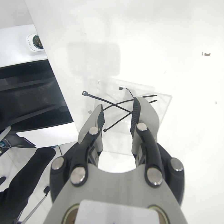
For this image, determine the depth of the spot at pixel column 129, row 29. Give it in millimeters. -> 117
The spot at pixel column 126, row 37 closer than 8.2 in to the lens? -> Yes
